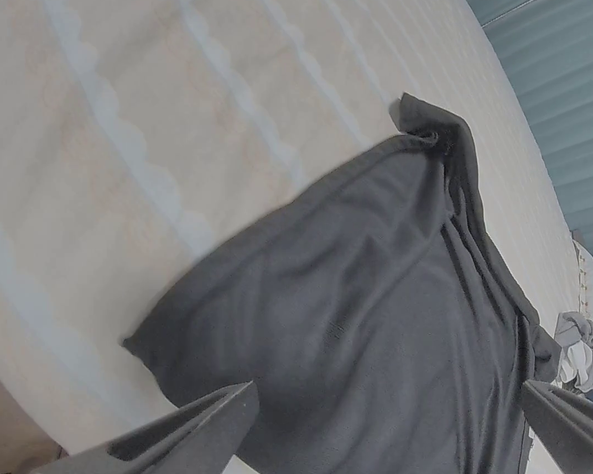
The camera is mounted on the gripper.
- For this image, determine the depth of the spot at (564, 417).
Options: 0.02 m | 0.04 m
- 0.04 m
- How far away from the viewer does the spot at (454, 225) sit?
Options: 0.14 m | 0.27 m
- 0.27 m
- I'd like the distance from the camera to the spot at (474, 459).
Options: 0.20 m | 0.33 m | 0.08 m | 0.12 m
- 0.20 m
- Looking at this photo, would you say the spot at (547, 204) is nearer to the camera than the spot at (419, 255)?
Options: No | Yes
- No
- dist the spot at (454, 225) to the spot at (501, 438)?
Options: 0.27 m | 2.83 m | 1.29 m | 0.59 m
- 0.27 m
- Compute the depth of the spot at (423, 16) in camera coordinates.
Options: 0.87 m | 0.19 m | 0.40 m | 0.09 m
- 0.40 m
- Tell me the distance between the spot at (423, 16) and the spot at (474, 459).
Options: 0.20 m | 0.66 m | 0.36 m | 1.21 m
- 0.66 m
